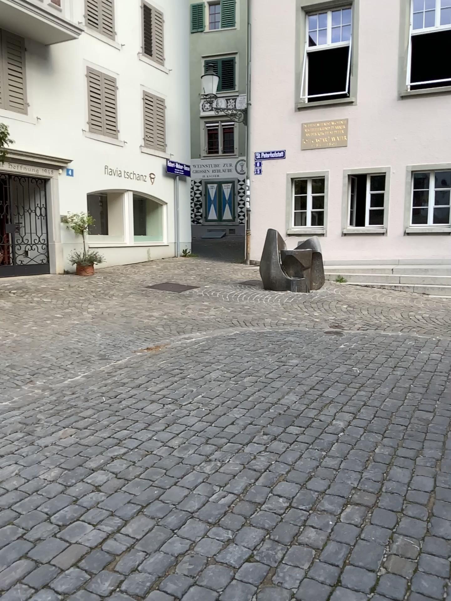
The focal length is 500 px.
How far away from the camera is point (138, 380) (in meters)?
4.47

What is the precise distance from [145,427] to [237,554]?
147cm

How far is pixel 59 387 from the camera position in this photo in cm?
427

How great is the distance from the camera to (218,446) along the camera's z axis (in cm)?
315

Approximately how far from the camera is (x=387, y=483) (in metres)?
2.70

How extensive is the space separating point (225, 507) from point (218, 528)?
177 mm

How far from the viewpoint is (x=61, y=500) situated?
2541mm

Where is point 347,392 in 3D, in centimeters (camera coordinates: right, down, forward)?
(101, 78, 417)

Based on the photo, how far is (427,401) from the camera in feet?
12.9

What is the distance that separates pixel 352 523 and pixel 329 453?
28.2 inches

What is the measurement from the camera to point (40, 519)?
2.38 m

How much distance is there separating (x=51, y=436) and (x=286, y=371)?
7.47ft

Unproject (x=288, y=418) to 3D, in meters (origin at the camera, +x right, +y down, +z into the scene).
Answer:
(0.45, 0.86, 3.61)

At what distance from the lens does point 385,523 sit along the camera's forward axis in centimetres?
235

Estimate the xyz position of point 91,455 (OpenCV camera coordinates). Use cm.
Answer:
(-82, 95, 303)

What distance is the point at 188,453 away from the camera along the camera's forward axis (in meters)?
3.06
